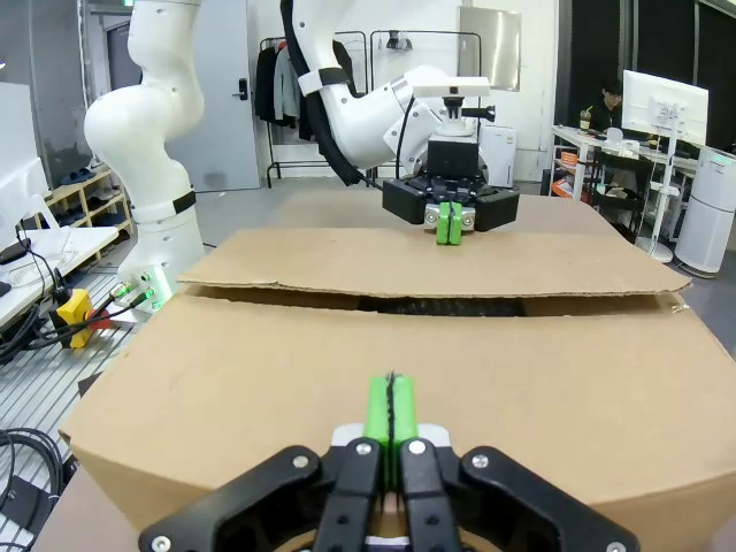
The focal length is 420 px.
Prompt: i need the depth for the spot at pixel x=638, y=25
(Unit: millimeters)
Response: 2868 millimeters

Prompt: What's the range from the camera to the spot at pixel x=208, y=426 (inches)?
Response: 6.1 inches

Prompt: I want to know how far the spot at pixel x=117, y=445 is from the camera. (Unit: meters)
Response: 0.140 meters

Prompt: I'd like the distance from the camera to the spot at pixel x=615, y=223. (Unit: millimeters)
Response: 2479 millimeters

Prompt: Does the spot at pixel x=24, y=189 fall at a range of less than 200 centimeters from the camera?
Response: Yes

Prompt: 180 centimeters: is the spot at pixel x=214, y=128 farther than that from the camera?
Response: Yes

